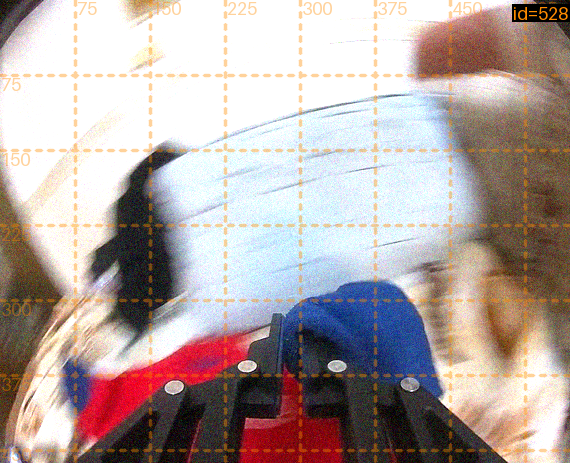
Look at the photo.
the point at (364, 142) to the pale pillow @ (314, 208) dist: 153 mm
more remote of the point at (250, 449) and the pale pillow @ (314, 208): the pale pillow @ (314, 208)
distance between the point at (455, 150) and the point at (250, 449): 575 mm
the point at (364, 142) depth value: 381 mm
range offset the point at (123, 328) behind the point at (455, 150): 106 mm
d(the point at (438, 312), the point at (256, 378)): 307 mm
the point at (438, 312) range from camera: 268 mm
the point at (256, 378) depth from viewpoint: 67 mm
